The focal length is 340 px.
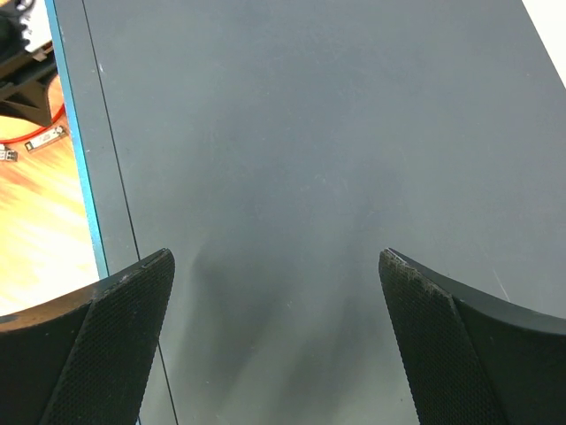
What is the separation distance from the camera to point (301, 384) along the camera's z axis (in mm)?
161

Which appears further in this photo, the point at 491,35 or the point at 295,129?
the point at 491,35

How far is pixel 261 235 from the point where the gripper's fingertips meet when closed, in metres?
0.027

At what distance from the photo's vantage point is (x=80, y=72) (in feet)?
0.603

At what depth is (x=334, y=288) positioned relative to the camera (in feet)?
0.564

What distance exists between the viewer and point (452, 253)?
181mm

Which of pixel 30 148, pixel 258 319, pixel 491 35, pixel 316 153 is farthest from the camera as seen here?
pixel 30 148

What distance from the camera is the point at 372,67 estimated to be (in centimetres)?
20.0

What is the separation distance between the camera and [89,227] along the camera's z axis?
0.167 metres

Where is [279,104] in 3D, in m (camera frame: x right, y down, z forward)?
(0.000, -0.059, 0.190)

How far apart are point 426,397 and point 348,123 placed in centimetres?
13.8

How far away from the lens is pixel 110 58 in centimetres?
18.7

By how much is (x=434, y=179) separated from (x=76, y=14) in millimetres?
221

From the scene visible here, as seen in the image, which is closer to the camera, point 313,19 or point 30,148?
point 313,19

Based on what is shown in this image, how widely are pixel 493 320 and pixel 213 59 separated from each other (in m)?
0.182

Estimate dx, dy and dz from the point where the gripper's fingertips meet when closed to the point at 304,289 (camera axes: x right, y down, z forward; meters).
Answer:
(0.014, 0.019, 0.021)

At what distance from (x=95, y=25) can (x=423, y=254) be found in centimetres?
22.0

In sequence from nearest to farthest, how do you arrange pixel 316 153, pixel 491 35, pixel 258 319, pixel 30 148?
pixel 258 319 < pixel 316 153 < pixel 491 35 < pixel 30 148

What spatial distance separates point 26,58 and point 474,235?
40.6 centimetres

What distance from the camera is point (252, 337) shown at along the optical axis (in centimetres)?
16.4

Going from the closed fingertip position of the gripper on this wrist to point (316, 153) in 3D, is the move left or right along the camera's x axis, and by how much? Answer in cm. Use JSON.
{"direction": "right", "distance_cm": 2.1}

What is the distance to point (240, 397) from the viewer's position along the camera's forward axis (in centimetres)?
15.8

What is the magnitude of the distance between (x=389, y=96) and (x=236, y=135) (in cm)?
9.1

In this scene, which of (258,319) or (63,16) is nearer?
(258,319)

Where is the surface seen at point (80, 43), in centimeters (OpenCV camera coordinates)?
(-11.0, -9.2, 18.7)

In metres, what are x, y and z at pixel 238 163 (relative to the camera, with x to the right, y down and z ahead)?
(-0.021, -0.025, 0.181)

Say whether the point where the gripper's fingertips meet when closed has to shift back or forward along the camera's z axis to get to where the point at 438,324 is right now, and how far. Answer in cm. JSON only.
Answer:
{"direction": "back", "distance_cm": 5.5}
